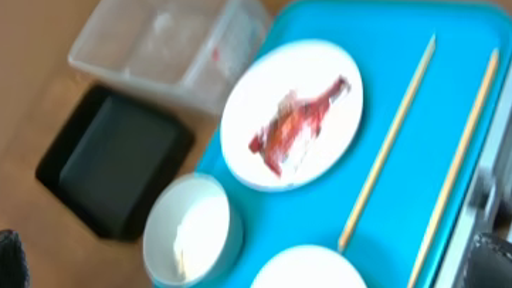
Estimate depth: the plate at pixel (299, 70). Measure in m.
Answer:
0.568 m
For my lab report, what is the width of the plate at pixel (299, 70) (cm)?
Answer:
18.8 cm
